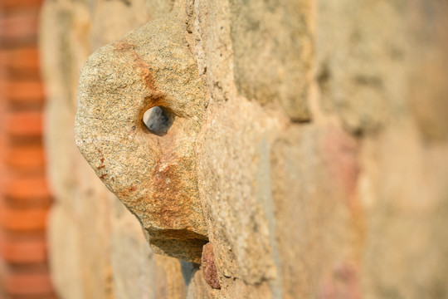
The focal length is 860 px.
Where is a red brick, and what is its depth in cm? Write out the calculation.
Pixel: (27, 189)
Opposite edges: (3, 187), (49, 192)
Size in pixels = √((49 − 3)² + (192 − 187)²) = 46 px
Physical size ≈ 11.0 cm
Depth = focal length × physical size ÷ size in pixels = 860 × 11.0 ÷ 46 = 205.7 cm
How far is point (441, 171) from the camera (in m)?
0.671
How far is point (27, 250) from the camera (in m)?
2.056
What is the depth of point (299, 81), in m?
0.790
